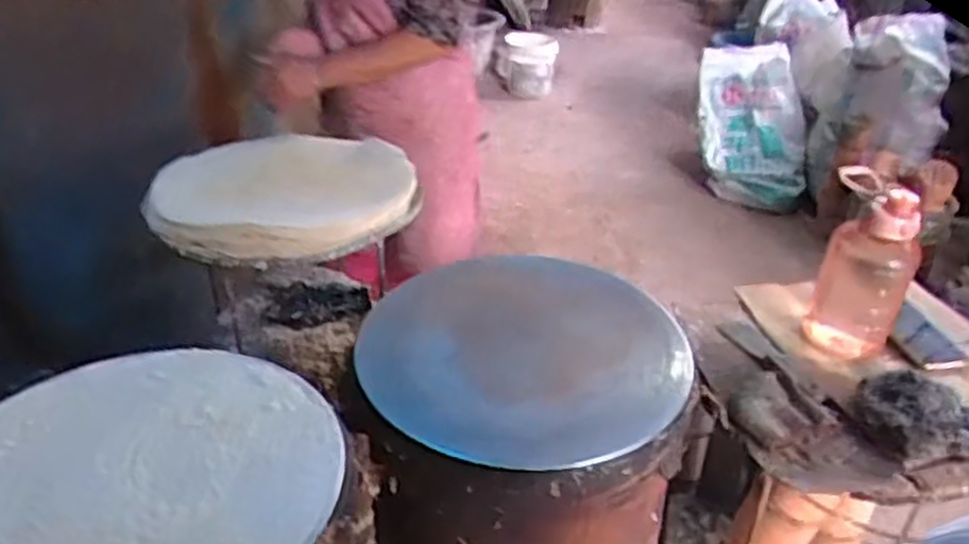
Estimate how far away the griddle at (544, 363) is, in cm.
91.4
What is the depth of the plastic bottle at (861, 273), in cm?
106.3
